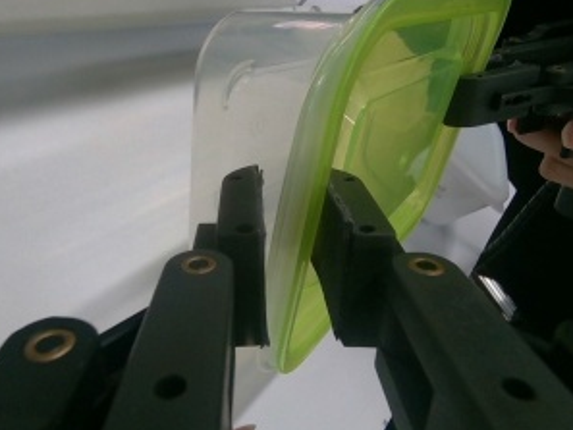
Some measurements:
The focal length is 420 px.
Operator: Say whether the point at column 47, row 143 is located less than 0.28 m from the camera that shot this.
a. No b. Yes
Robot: b
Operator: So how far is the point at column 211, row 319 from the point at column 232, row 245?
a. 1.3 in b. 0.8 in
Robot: b
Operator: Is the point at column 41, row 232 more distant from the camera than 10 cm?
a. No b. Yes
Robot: b
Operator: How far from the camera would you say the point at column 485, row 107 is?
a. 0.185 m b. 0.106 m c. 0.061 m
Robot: a
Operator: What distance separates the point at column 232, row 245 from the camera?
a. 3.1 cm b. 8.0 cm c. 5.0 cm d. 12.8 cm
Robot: b
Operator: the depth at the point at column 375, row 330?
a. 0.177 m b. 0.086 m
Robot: b
